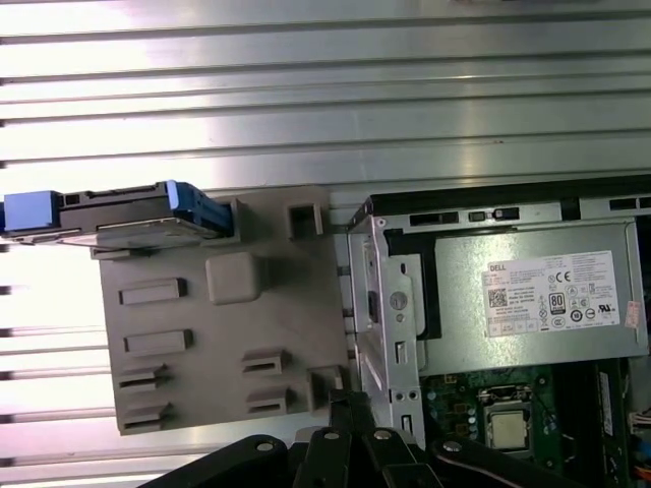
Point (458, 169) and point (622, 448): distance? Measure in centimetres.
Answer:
27.8 cm
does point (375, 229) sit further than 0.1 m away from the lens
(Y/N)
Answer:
Y
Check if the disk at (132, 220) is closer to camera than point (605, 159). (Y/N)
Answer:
Y
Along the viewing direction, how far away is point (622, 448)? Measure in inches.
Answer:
13.1 in
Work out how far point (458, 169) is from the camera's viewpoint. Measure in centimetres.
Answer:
38.9 cm
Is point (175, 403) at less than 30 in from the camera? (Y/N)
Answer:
Y
